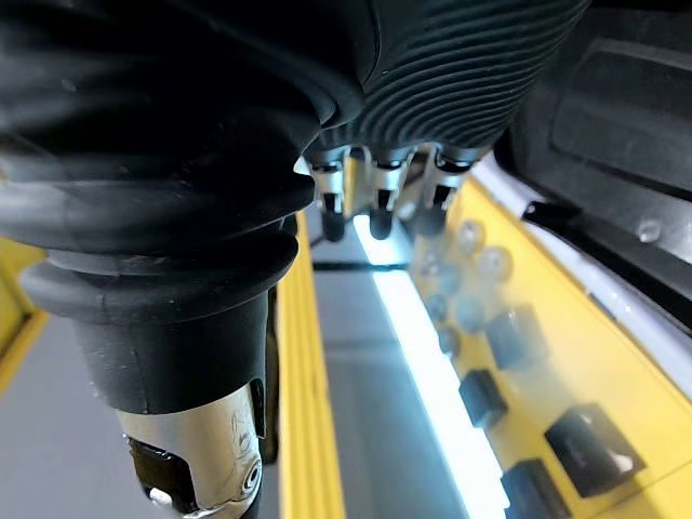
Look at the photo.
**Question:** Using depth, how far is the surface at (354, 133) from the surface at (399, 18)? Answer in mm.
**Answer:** 39 mm

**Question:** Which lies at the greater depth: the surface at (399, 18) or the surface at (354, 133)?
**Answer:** The surface at (354, 133)

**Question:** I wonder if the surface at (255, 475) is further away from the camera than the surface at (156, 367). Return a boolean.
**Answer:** True

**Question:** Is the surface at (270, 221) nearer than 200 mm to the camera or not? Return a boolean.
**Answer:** True

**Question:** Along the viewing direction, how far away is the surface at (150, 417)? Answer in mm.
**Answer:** 70 mm

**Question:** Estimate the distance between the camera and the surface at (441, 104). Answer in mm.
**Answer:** 89 mm

